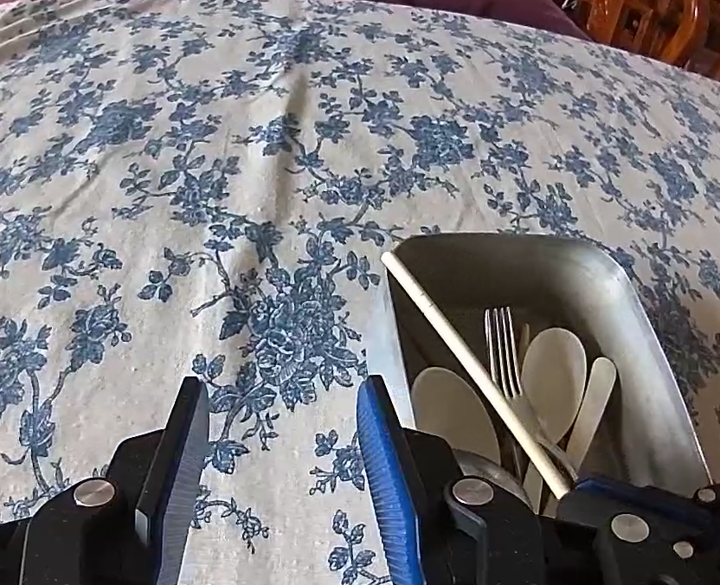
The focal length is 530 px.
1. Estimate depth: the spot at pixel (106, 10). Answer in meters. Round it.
0.44 meters.
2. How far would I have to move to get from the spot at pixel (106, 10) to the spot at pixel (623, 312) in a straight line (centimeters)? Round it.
53 centimeters.
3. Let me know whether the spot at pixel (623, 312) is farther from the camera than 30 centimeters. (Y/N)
N.
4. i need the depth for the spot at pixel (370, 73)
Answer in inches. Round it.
17 inches.
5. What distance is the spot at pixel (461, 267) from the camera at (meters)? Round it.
0.24 meters.
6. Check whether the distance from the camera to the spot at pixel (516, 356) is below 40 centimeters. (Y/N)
Y.
